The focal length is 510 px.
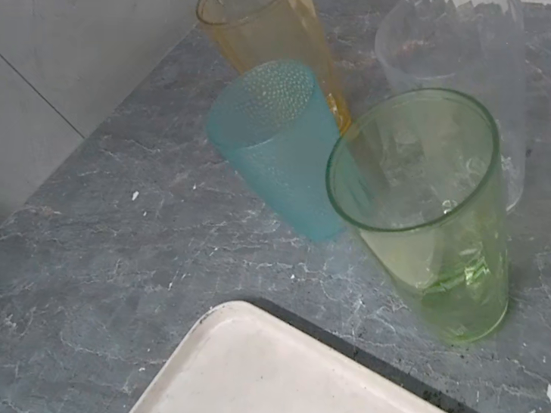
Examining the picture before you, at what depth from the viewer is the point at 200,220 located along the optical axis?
0.50m

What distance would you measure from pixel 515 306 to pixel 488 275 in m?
0.08

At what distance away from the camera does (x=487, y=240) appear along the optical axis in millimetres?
222

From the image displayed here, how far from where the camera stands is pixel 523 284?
30.4cm

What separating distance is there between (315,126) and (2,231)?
43.8 centimetres

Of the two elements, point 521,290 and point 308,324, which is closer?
point 521,290

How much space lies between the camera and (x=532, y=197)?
33.8cm

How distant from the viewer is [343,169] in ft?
0.82

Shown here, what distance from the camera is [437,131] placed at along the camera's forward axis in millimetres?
250

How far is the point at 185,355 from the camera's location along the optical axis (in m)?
0.40

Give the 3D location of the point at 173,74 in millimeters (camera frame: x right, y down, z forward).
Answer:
(-113, -149, 687)

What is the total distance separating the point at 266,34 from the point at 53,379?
309 mm

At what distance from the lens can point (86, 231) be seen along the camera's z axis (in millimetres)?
571

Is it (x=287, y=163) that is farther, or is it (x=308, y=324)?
(x=308, y=324)

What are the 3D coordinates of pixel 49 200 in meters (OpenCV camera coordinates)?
(-0.229, -0.004, 0.637)

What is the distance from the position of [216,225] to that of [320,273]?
0.13 m

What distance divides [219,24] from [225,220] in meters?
0.16

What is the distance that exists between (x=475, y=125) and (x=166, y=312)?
0.31 metres

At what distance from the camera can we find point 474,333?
289 mm

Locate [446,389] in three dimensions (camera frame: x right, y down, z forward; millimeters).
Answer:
(105, 105, 294)
